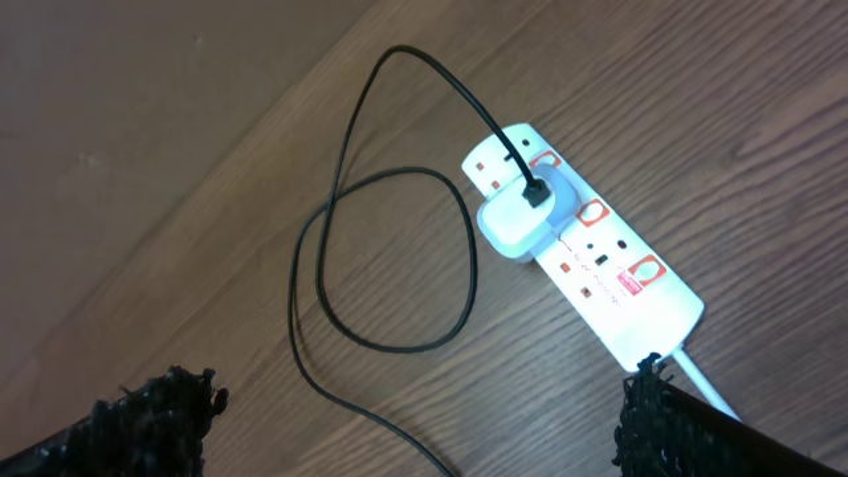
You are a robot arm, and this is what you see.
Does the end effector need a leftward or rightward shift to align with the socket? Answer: In this image, the socket sits on the gripper's right.
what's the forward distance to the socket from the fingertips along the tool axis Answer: The forward offset of the socket from the gripper's fingertips along the tool axis is 19 cm.
